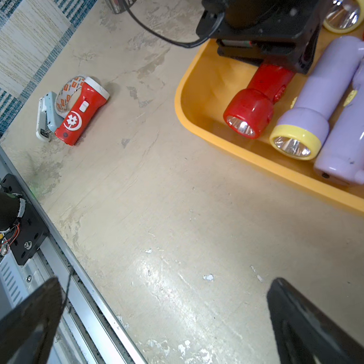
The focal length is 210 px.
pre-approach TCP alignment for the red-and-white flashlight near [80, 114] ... 6.2 inches to the left and 0.1 inches up
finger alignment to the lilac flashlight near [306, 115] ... 5.5 inches to the right and 1.6 inches up
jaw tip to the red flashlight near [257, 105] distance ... 8.2 inches
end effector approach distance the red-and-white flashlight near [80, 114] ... 12.9 inches
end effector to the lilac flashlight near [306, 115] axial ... 6.0 inches
